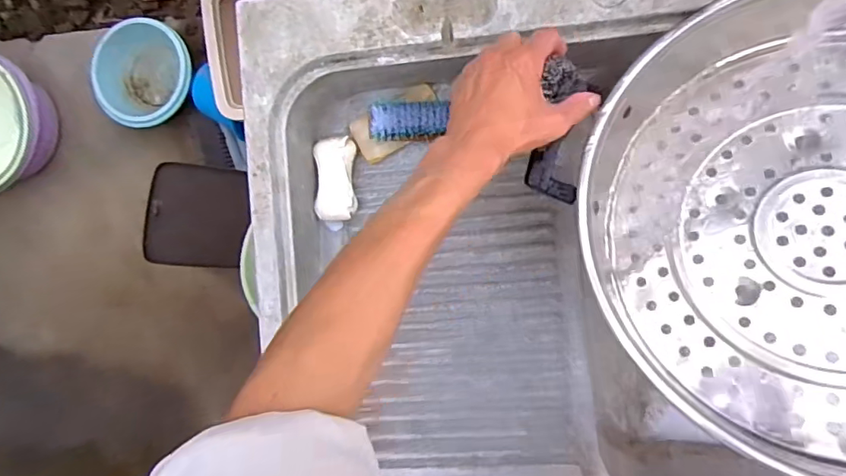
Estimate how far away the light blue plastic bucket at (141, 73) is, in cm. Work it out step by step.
Endpoints: (141, 17), (141, 129)
Physical span ≈ 27.7 cm
Span in pixels = 129 − 17 = 112 px
Focal length ≈ 540 px
Distance = focal length × physical span ÷ span in pixels = 540 × 27.7 ÷ 112 = 133.6 cm
